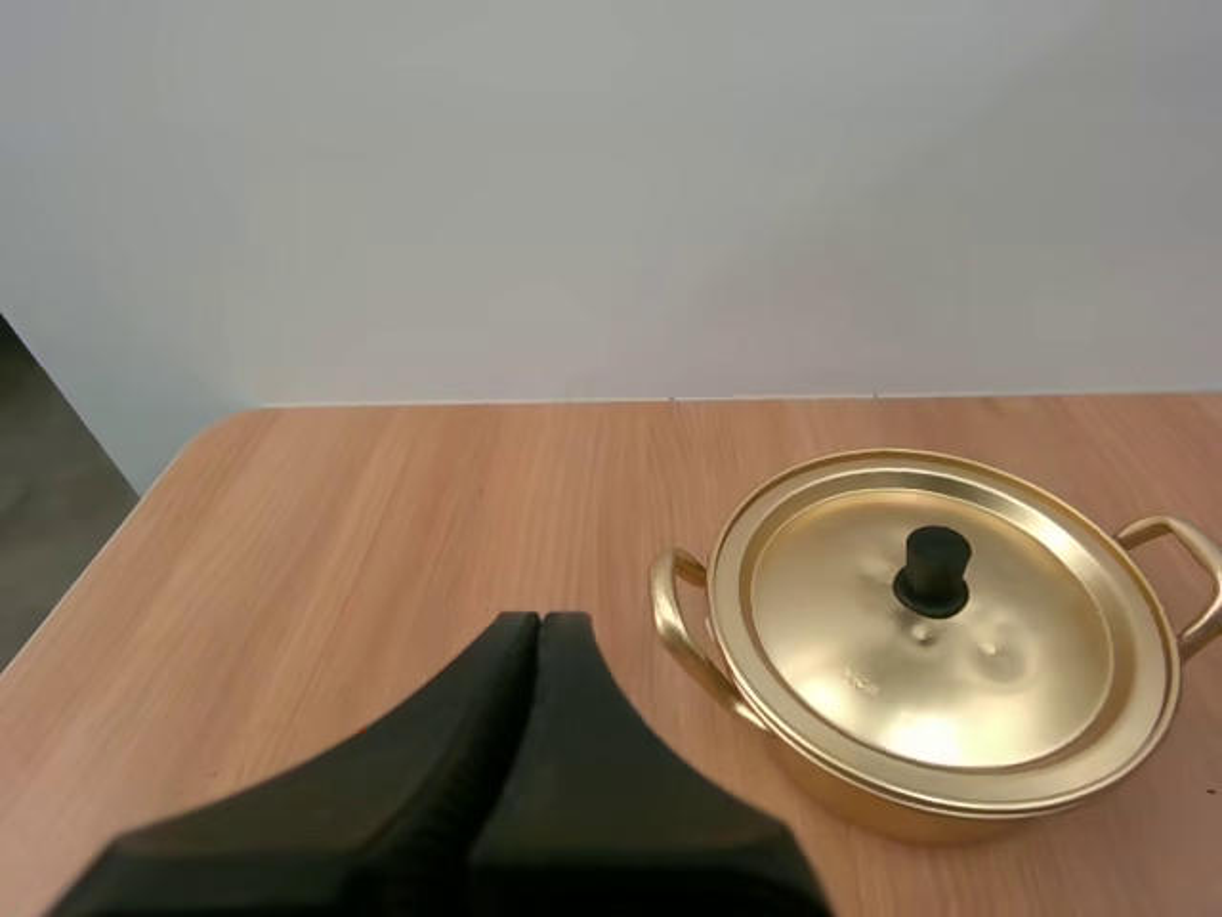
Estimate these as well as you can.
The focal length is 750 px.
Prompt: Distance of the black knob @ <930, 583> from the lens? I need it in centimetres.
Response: Maybe 27.3 centimetres.

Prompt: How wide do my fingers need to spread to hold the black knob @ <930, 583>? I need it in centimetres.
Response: Looks like 2.2 centimetres.

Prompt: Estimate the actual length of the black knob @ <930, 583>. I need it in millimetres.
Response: Maybe 34 millimetres.

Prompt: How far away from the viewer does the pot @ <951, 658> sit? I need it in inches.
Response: It's 10.5 inches away.

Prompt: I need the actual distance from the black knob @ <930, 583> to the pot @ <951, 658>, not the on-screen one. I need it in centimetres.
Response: Around 2.7 centimetres, point to point.

